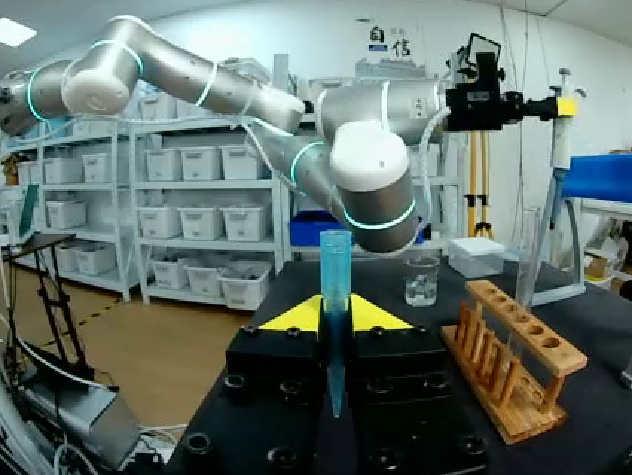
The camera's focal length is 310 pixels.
range to the point at <573, 158>: 0.38 m.
the point at <112, 331> distance to camera: 1.75 m.
the point at <97, 243> or the point at <440, 230> in front: The point at <440, 230>.
the point at <332, 228> camera distance: 1.93 m.
more remote of the point at <316, 291> and the point at <122, 295>: The point at <122, 295>.
est. distance the point at <112, 331> to the point at <573, 158>: 2.41 m.
the point at <97, 243> ↔ the point at <440, 230> distance: 3.17 m.
